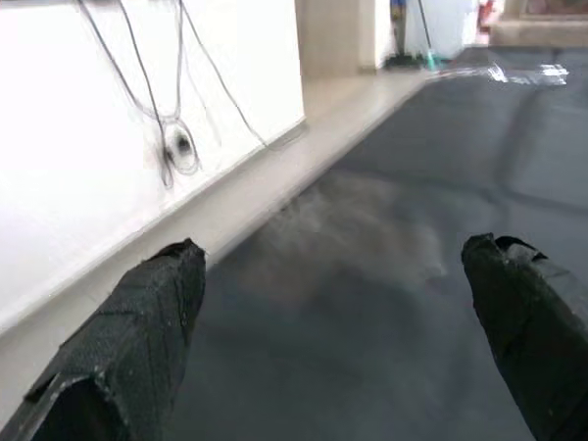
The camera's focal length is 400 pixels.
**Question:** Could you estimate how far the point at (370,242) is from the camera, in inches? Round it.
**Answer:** 9 inches.

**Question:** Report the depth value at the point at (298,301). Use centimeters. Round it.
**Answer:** 20 centimeters.

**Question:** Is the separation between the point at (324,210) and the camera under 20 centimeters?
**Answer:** Nope.

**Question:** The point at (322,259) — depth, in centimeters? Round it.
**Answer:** 23 centimeters.

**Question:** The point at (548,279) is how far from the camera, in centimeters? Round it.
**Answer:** 7 centimeters.

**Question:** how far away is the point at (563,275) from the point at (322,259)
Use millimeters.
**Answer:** 161 millimeters.

